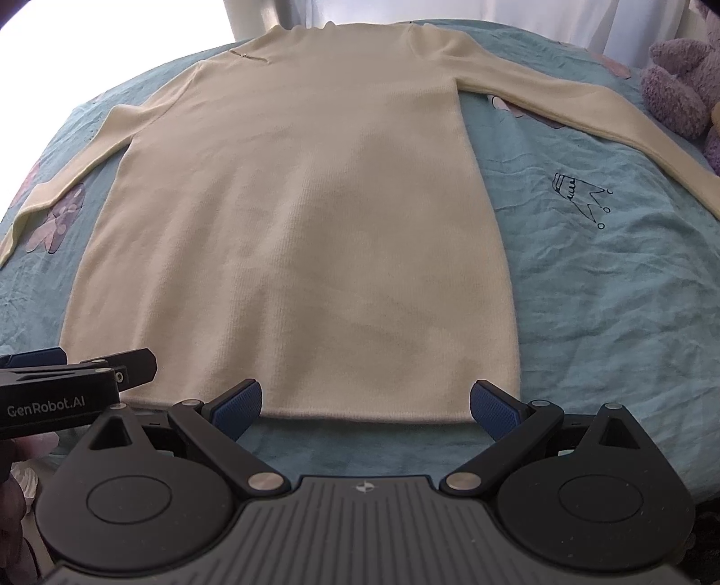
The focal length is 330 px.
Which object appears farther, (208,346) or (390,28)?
(390,28)

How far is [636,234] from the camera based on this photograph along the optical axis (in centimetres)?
19.7

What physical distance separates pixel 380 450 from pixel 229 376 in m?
0.095

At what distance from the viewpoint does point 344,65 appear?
1.061 feet

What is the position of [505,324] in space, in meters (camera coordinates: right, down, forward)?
(0.082, 0.012, 0.186)

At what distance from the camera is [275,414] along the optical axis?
0.565ft

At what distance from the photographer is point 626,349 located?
172mm

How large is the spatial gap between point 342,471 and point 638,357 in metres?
0.202

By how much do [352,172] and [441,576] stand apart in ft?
0.812

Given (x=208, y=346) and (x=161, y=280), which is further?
(x=161, y=280)

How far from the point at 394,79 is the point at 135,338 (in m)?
0.340

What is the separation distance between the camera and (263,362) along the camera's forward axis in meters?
0.182

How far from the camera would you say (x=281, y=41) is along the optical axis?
0.379 metres

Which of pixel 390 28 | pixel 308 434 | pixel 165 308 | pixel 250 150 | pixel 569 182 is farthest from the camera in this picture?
pixel 390 28

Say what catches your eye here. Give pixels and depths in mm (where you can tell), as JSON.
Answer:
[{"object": "crown drawing", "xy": [580, 198], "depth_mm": 223}, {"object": "sheet", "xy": [598, 288], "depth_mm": 193}, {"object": "purple plush toy", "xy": [684, 85]}]

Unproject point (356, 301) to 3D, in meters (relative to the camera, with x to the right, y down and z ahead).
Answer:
(-0.006, -0.002, 0.200)

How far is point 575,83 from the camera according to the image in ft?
0.913

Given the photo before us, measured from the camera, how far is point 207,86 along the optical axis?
0.343 metres
